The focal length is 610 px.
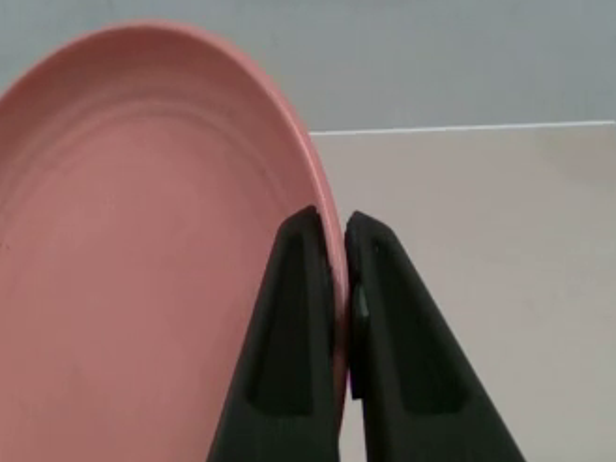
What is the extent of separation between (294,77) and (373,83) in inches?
3.98

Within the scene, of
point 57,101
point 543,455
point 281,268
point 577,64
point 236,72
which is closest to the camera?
point 281,268

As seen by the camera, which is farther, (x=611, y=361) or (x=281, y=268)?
(x=611, y=361)

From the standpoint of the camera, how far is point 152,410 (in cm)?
15.0

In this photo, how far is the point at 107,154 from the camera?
169 mm

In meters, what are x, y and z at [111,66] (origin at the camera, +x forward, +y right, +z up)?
(0.163, -0.053, 0.044)

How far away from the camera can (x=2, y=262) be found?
0.589ft

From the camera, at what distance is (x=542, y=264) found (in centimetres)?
54.2

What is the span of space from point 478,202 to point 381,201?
102mm

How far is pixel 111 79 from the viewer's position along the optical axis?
0.541ft

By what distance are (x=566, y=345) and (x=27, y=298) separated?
405 mm

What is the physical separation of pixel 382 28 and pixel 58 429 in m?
0.646

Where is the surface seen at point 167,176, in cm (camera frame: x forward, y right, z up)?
(15.9, -3.7, 1.4)

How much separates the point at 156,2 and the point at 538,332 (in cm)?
59.5

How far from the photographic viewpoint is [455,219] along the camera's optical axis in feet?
2.028

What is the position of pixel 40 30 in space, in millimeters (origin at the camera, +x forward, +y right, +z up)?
(835, -369, 275)

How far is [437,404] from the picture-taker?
0.277 ft

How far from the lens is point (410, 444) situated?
75 millimetres

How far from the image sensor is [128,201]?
0.540ft

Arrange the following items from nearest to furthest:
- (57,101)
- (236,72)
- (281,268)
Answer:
(281,268) → (236,72) → (57,101)

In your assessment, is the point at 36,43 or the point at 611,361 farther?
the point at 36,43

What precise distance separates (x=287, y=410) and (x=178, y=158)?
3.66 inches

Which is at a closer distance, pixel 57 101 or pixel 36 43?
pixel 57 101
